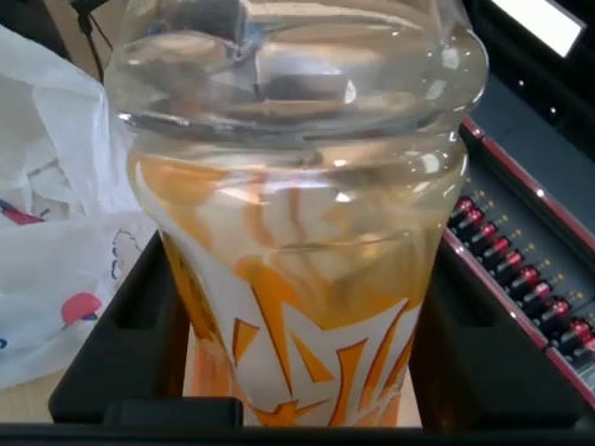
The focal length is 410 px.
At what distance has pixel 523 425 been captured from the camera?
67 millimetres

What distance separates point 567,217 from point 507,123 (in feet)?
1.913

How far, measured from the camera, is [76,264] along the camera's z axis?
234 millimetres

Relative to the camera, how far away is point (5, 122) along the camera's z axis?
0.322 m

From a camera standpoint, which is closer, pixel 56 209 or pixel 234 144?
pixel 234 144

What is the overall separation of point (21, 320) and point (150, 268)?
0.160m

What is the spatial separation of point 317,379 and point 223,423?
2.7 cm

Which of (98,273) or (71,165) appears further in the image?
(71,165)

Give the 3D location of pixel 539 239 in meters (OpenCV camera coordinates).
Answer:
(1.030, 0.073, 1.840)

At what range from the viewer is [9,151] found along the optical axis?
0.313 m

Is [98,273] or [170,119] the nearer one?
[170,119]

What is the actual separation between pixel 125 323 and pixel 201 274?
0.020 meters

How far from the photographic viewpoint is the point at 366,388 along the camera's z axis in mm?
88

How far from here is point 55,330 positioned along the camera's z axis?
0.712 ft

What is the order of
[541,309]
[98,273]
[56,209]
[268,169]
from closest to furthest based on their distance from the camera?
[268,169] → [98,273] → [56,209] → [541,309]

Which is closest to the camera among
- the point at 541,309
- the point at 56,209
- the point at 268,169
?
the point at 268,169

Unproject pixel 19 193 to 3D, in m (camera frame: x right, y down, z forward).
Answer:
(-0.216, -0.023, 0.298)

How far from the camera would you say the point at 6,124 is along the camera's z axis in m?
0.322

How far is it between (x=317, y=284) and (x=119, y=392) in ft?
0.125

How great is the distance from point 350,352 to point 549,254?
6.689ft

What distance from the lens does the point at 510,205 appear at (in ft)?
6.210

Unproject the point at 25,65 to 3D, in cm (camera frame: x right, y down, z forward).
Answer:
(-22.3, -13.0, 31.5)

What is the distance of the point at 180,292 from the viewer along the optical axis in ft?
0.286
